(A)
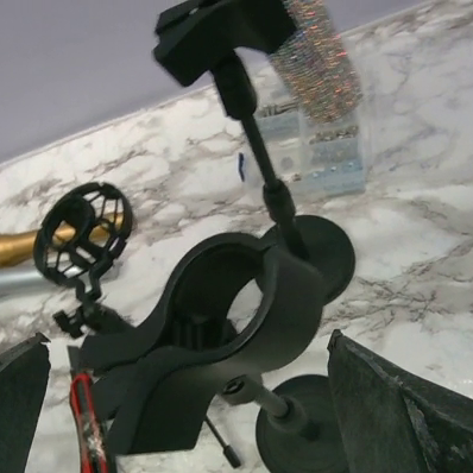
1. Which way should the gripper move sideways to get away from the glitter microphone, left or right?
left
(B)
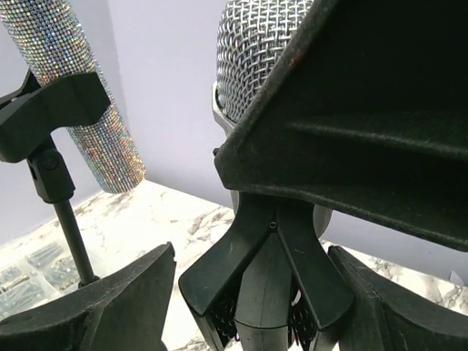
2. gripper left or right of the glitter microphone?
right
